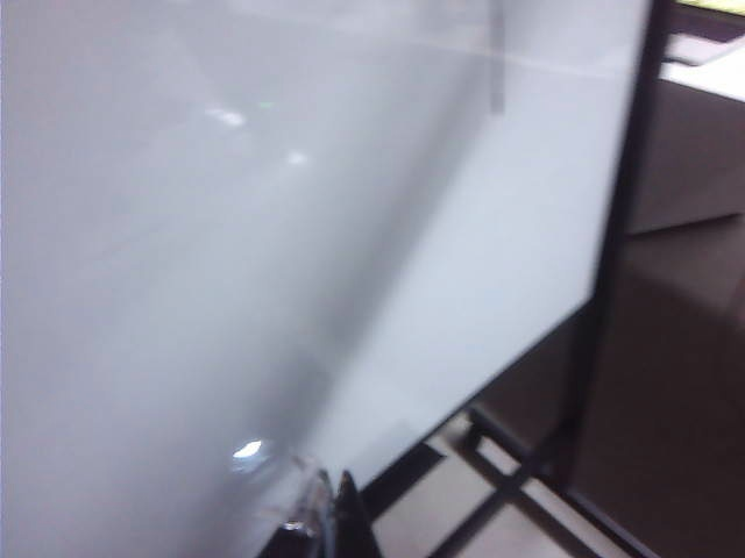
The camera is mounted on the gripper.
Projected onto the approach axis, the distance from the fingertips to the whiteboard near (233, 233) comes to 22 centimeters.
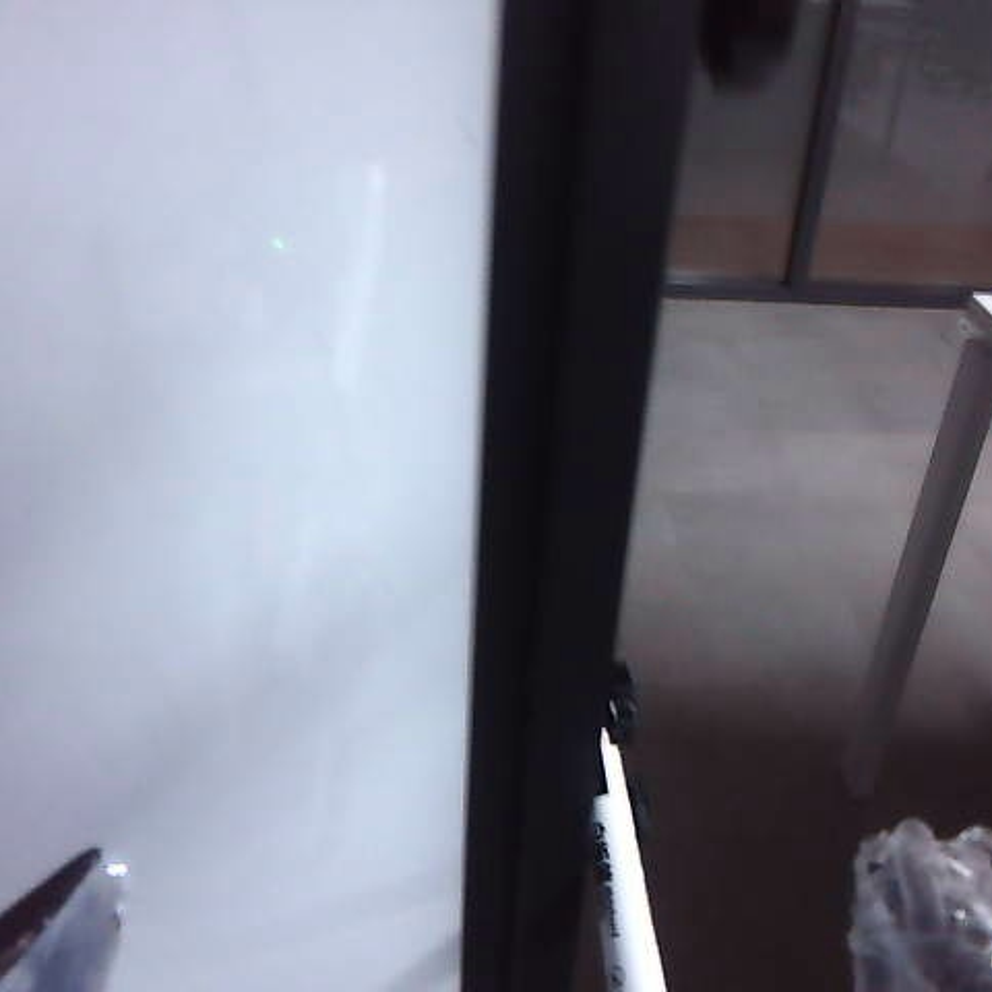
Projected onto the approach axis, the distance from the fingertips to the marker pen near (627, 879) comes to 12 centimeters.
